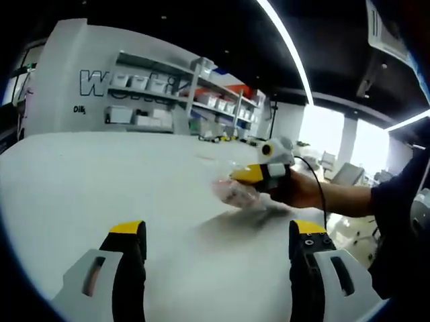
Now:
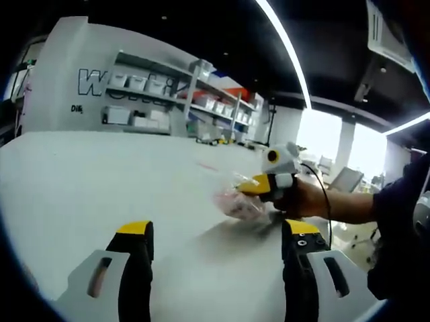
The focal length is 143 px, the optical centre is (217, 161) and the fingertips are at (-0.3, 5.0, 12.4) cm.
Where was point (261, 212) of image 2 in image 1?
[255, 199]
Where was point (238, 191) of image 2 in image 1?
[232, 179]
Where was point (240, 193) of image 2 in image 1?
[234, 180]
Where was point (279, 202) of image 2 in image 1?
[274, 193]
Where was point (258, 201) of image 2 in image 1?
[253, 191]
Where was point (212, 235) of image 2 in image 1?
[211, 226]
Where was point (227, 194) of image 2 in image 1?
[222, 180]
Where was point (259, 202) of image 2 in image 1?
[254, 191]
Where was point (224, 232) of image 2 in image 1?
[222, 223]
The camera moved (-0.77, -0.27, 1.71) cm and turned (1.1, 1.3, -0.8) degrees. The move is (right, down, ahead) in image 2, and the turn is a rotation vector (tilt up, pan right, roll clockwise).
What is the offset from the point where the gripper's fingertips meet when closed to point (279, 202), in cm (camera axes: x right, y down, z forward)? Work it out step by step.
Same point in image 1: (274, 193)
Lens distortion: small
Corrected for the turn = (274, 193) rotated by (-1.1, -1.3, 0.8) degrees = (270, 196)
Shift in x = 270 - 279 = -9 px, too small to triangulate
Depth ≈ 26.2 cm
Right of the camera ≈ 12.5 cm
Down from the camera ≈ 8.3 cm
From the fingertips = (right, down, depth) - fingertips = (12.5, 8.3, 26.2) - (-0.3, 5.0, 12.4) = (12.8, 3.3, 13.8) cm
Between the fingers? no
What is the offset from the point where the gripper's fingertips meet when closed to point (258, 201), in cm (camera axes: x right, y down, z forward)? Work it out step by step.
Same point in image 1: (253, 191)
Lens distortion: small
Corrected for the turn = (253, 191) rotated by (-1.1, -1.3, 0.8) degrees = (249, 194)
Shift in x = 249 - 258 = -9 px, too small to triangulate
Depth ≈ 19.7 cm
Right of the camera ≈ 5.9 cm
Down from the camera ≈ 5.9 cm
From the fingertips = (right, down, depth) - fingertips = (5.9, 5.9, 19.7) - (-0.3, 5.0, 12.4) = (6.2, 0.9, 7.3) cm
Between the fingers? no
